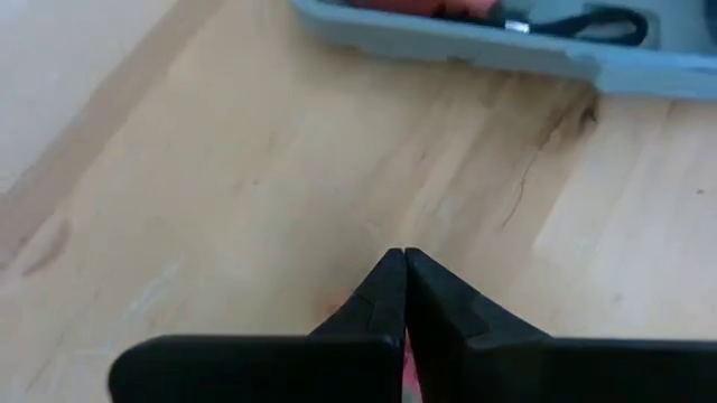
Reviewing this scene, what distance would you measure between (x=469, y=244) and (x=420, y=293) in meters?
0.048

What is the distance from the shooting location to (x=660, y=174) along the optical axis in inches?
5.35

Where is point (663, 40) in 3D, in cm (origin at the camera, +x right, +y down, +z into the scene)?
(10.9, -5.9, 13.0)

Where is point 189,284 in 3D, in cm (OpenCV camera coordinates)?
(-5.1, 2.4, 10.7)

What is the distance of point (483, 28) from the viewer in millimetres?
106

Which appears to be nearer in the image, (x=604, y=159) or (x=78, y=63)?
(x=78, y=63)

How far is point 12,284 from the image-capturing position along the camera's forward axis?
10.0 cm

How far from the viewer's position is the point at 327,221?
0.114 m

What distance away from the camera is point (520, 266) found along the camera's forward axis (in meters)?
0.124

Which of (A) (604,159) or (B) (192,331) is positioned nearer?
(B) (192,331)

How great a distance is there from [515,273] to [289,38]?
4.28 inches

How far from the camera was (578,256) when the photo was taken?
0.127 metres

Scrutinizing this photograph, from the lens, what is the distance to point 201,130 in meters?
0.111

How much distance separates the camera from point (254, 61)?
115mm

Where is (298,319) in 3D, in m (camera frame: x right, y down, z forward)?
(-0.019, 0.035, 0.111)

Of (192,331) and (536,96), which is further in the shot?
(536,96)

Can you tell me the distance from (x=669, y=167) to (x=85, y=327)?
20.5 centimetres

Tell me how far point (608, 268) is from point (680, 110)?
7.0 centimetres

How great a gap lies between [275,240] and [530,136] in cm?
9.5

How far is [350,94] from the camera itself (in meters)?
0.119
